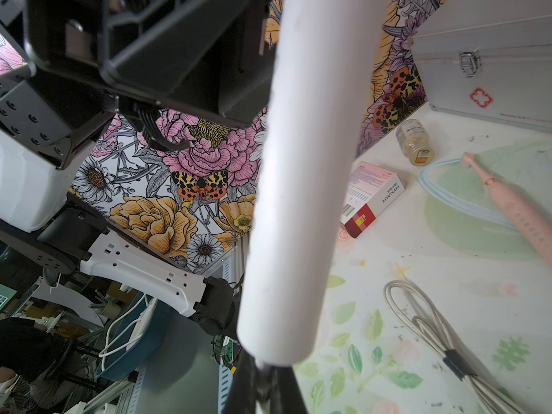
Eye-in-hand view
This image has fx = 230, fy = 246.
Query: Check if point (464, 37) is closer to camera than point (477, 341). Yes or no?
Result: no
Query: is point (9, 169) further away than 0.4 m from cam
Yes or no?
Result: no
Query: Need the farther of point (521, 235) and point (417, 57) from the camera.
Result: point (417, 57)
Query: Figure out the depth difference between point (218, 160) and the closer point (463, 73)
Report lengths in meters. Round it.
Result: 0.20 m
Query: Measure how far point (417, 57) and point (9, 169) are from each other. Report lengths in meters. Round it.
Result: 0.63 m
